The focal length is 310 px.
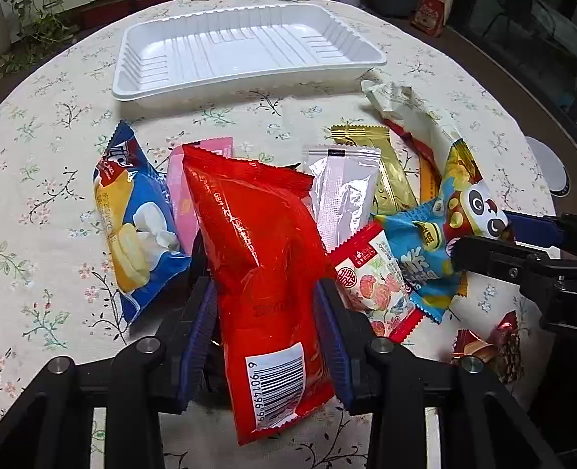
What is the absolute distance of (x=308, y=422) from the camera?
0.12 metres

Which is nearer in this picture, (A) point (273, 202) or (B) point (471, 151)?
(A) point (273, 202)

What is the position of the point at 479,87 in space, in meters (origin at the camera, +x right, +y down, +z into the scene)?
(0.257, -0.185, 0.318)

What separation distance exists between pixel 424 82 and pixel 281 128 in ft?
0.65

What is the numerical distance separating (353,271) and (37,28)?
2.03m

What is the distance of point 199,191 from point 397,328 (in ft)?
0.38

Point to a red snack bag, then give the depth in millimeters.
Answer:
(264, 248), 108 millimeters

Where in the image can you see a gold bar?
(383, 167)

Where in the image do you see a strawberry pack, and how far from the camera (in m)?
(374, 282), 0.141 m

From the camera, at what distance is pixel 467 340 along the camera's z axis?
126 millimetres

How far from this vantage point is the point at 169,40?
30.7 centimetres

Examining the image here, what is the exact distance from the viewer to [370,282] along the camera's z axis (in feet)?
0.46

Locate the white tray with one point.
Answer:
(154, 86)

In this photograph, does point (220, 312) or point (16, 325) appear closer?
point (220, 312)

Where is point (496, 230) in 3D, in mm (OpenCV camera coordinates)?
(116, 0, 144)

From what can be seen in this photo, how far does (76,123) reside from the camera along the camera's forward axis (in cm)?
21.2

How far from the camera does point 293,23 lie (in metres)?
0.35

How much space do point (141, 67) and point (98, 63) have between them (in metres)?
0.07

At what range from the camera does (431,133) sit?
8.20 inches

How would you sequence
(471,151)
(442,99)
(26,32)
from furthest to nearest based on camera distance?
(26,32)
(442,99)
(471,151)

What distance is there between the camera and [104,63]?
0.888 feet

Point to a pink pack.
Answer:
[181,187]

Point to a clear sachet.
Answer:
(344, 192)
